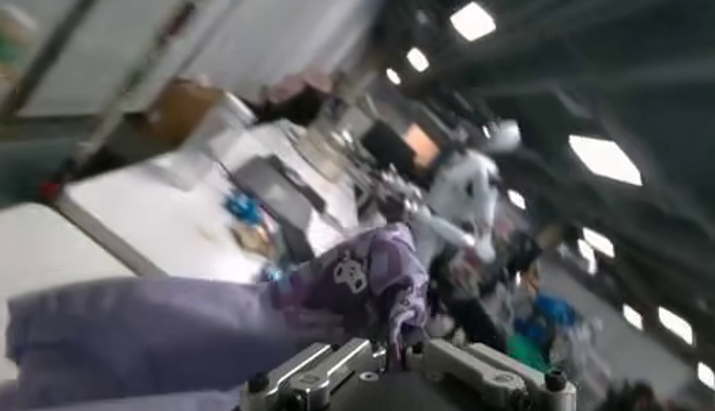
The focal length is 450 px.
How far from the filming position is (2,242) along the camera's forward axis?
0.44 m

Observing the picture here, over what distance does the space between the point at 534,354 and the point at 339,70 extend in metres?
5.07

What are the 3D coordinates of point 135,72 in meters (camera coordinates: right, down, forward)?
(-0.303, -0.181, 0.623)

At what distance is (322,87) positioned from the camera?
4.76m

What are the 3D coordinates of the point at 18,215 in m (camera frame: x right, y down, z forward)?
(-0.363, 0.011, 0.484)

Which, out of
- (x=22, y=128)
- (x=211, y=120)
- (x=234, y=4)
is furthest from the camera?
(x=234, y=4)

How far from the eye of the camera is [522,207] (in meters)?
7.20

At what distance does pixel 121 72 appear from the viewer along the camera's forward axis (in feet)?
7.32

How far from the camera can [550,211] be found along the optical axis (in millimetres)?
7030

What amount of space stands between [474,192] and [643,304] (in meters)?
5.87

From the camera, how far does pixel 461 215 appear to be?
2.27 metres

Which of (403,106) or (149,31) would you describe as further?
(403,106)

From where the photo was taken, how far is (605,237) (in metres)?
6.74

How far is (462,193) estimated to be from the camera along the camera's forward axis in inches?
87.78

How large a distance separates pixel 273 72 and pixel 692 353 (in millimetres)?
6575

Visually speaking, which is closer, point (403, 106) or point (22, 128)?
point (22, 128)

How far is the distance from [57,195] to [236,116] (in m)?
0.33

